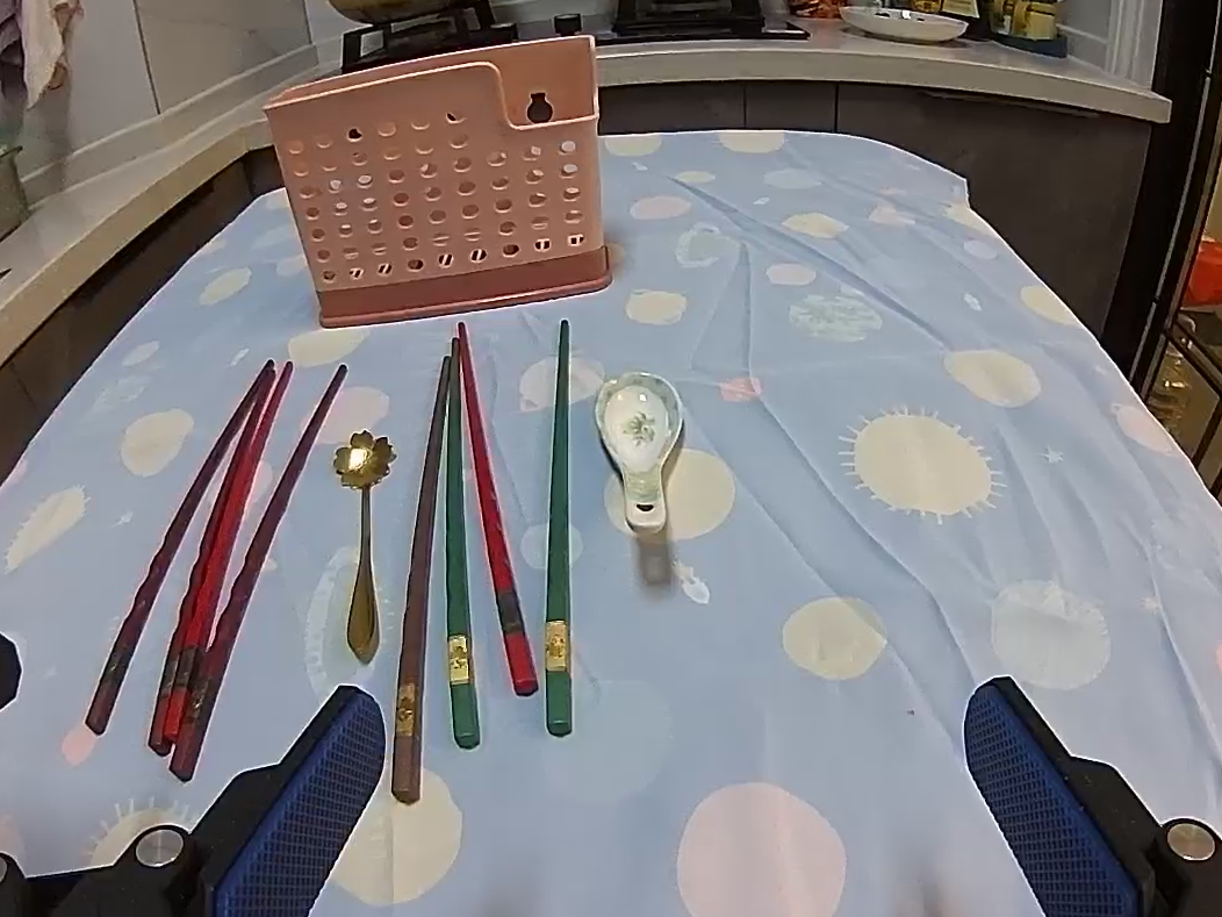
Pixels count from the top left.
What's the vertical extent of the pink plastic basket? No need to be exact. ~5 inches
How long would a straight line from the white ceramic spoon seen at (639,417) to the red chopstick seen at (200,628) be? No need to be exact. ~8 inches
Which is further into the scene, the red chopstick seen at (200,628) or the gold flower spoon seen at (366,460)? The gold flower spoon
